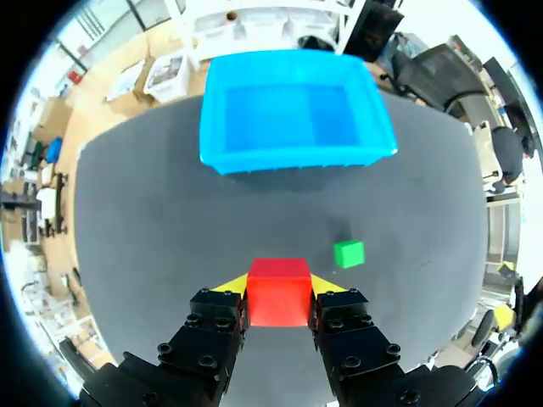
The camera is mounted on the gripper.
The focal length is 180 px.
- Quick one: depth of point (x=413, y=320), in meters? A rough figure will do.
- 0.24 m
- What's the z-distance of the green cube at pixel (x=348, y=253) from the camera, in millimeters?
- 210 mm
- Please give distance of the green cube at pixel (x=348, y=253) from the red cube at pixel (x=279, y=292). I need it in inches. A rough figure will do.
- 6 in
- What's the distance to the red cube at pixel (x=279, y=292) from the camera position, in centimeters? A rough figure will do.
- 9 cm
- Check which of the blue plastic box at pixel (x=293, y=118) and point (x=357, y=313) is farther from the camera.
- the blue plastic box at pixel (x=293, y=118)
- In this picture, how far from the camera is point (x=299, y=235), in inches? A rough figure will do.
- 9 in
